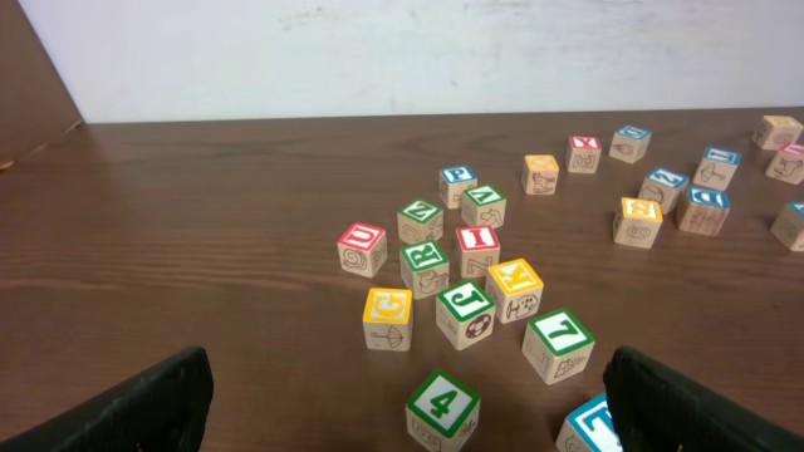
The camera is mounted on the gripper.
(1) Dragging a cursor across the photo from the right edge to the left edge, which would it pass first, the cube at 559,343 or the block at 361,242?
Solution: the cube
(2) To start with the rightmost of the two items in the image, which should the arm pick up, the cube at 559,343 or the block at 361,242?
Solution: the cube
